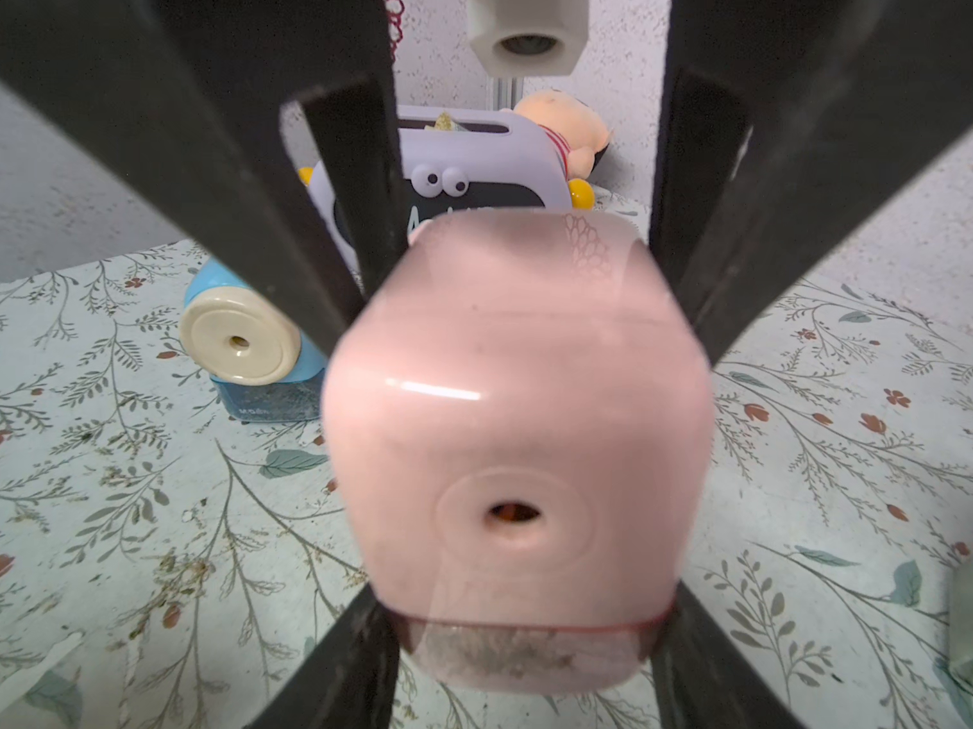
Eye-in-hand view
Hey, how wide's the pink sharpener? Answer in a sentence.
The pink sharpener is roughly 49 mm across.
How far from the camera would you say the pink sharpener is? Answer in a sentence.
The camera depth at the pink sharpener is 51 mm.
